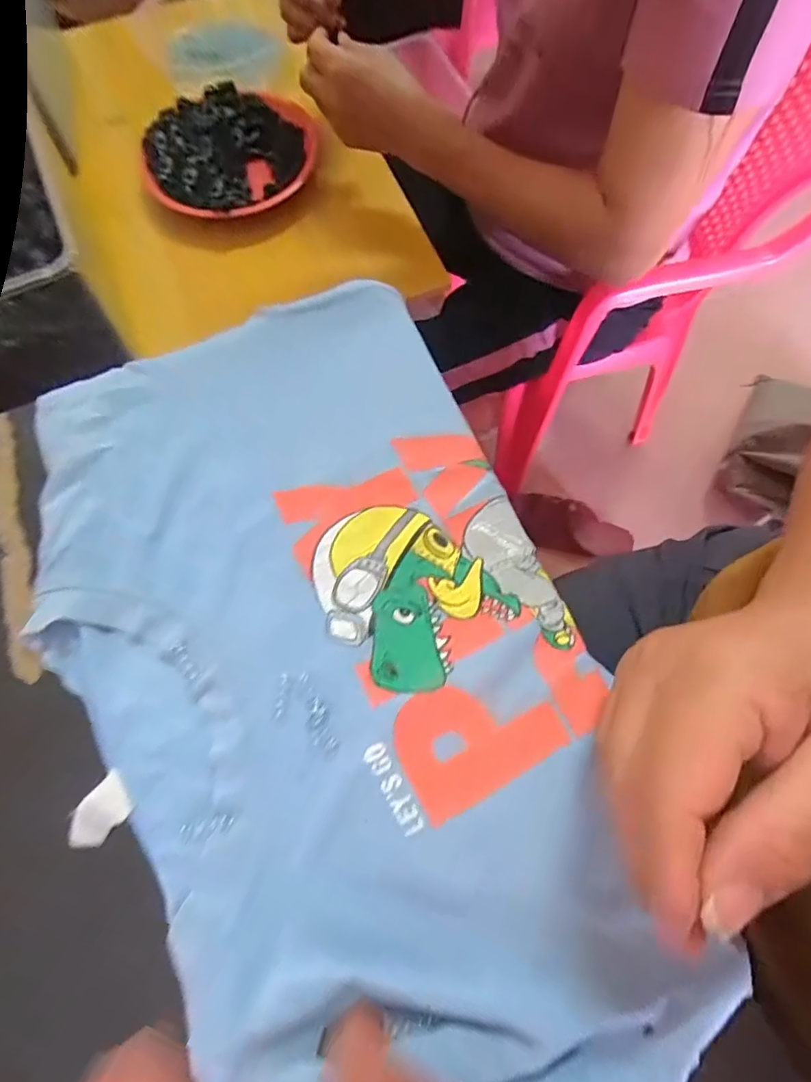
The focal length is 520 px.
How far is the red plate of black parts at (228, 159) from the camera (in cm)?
59.8
